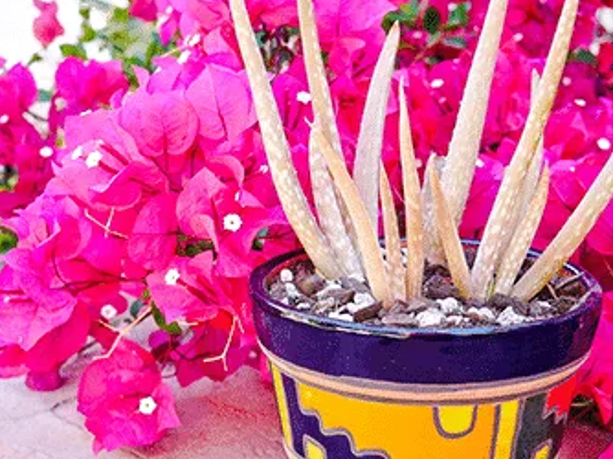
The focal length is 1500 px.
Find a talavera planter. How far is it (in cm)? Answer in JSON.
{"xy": [423, 432], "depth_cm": 73.7}
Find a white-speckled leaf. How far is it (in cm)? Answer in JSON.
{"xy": [322, 116], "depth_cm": 78.6}
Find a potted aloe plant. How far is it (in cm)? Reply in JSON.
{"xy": [426, 318], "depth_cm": 74.7}
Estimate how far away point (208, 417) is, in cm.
97.7
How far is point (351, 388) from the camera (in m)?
0.735
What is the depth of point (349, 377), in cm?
73.2
